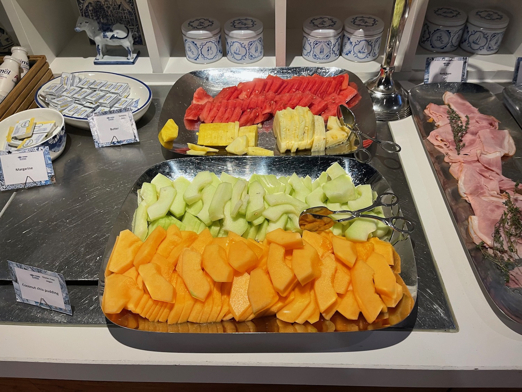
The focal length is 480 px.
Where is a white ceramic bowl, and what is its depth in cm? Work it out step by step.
Location: (107, 76)
Endpoints: (34, 99), (151, 92)
Apparent size = √((151 - 34)² + (99 - 92)²) = 117 px
Real size ≈ 24.3 cm
Depth = focal length · real size / apparent size = 480 · 24.3 / 117 = 99.7 cm
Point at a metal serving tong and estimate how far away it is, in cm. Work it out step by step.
Location: (327, 222)
Endpoints: (299, 219), (411, 221)
Apparent size = √((411 - 299)² + (221 - 219)²) = 112 px
Real size ≈ 16.1 cm
Depth = focal length · real size / apparent size = 480 · 16.1 / 112 = 69.0 cm
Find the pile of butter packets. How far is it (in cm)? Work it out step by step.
Location: (87, 96)
Endpoints: (40, 94), (138, 99)
Apparent size = √((138 - 40)² + (99 - 94)²) = 98 px
Real size ≈ 19.8 cm
Depth = focal length · real size / apparent size = 480 · 19.8 / 98 = 97.0 cm
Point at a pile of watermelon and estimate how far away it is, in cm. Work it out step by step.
Location: (273, 99)
Endpoints: (186, 111), (356, 89)
Apparent size = √((356 - 186)² + (111 - 89)²) = 171 px
Real size ≈ 34.6 cm
Depth = focal length · real size / apparent size = 480 · 34.6 / 171 = 97.1 cm
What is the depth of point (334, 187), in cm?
73.3
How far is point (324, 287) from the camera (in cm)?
62.3
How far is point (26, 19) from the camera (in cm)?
101.6
